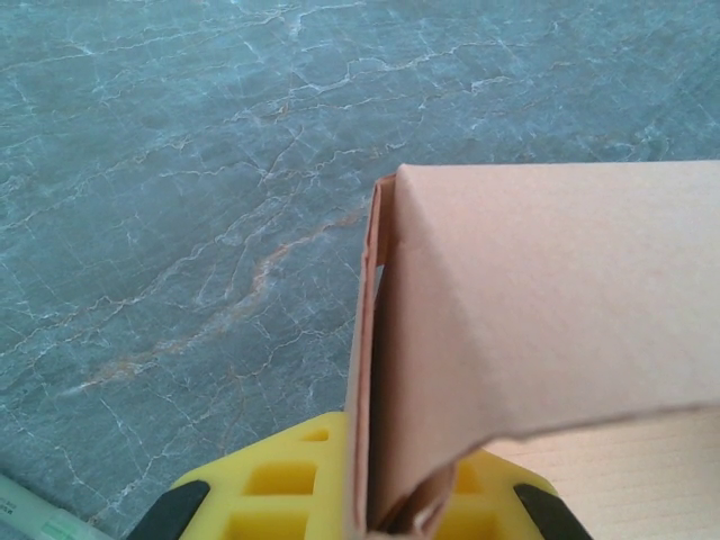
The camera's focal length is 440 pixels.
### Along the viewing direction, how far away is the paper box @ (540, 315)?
0.059 m.

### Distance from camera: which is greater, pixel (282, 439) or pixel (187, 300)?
Pixel (187, 300).

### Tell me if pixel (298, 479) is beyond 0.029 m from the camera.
Yes.

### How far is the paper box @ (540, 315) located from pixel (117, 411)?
0.190 m.

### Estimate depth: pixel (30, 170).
0.232 m.

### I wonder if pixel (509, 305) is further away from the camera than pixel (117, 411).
No.

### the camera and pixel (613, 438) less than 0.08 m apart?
No.

